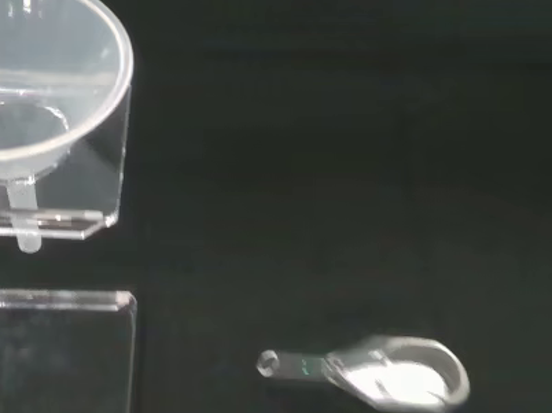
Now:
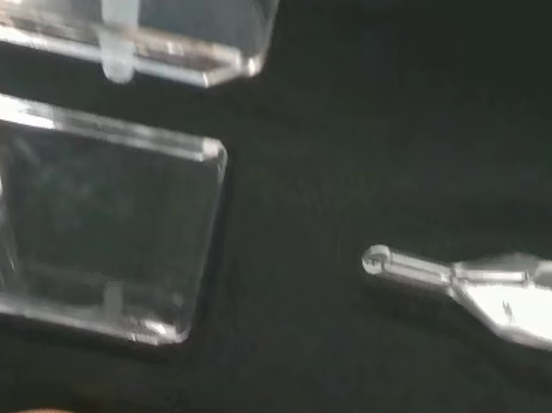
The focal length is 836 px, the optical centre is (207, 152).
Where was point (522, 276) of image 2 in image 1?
[381, 356]
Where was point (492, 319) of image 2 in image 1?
[368, 395]
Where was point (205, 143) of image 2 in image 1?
[117, 295]
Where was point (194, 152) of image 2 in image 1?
[110, 305]
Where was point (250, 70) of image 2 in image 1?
[107, 223]
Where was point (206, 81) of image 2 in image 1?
[83, 236]
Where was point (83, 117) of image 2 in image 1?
[14, 293]
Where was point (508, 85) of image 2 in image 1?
[355, 208]
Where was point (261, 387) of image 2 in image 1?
out of view
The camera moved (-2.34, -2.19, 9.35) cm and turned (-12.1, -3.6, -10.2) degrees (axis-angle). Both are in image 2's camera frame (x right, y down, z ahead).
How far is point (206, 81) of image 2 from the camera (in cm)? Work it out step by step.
In image 1: (83, 236)
Lens distortion: small
Corrected for the turn = (83, 236) rotated by (12.1, 3.6, 10.2) degrees = (139, 41)
Parallax in x = 139 - 206 = -67 px
Pixels from centre = 139 - 207 = -68 px
Depth = (focal length * move right - pixels from centre * move ahead) / parallax = (836 * (-2.34) - (-68) * 9.35) / (-67) = (-1956.24 - (-635.8)) / (-67) = -1320.44 / (-67) = 19.7 cm
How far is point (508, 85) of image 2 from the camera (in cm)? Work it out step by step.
In image 1: (355, 208)
Lens distortion: small
Corrected for the turn = (355, 208) rotated by (12.1, 3.6, 10.2) degrees = (414, 62)
Parallax in x = 414 - 508 = -94 px
Pixels from centre = 414 - 207 = 207 px
Depth = (focal length * move right - pixels from centre * move ahead) / parallax = (836 * (-2.34) - 207 * 9.35) / (-94) = (-1956.24 - 1935.45) / (-94) = -3891.69 / (-94) = 41.4 cm
